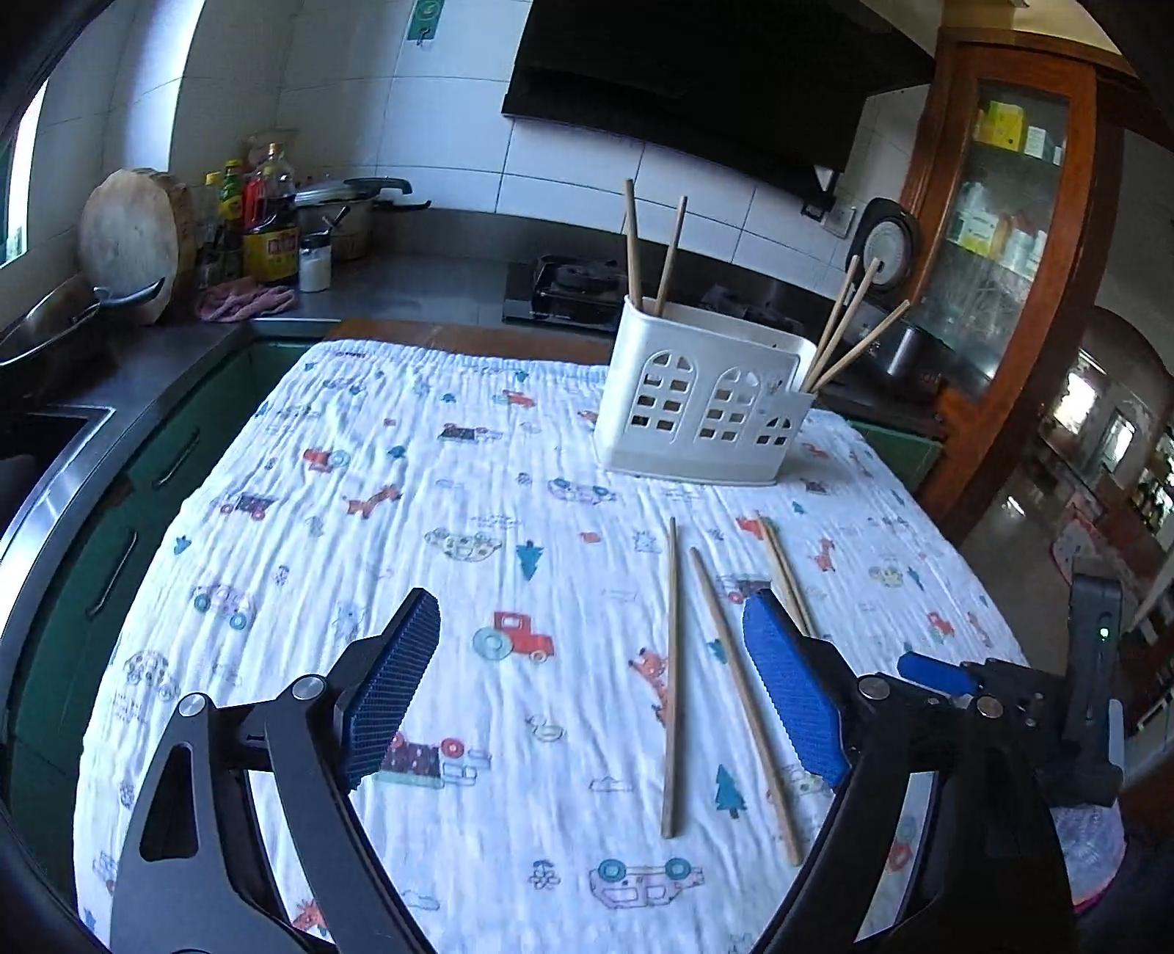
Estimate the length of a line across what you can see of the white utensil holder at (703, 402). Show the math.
Real size ≈ 15.8 cm
Opposite edges: (689, 480), (726, 315)
Size in the image = √((726 - 689)² + (480 - 315)²) = 169 px
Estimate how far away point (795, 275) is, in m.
1.188
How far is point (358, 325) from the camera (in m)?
0.560
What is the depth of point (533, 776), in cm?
18.5
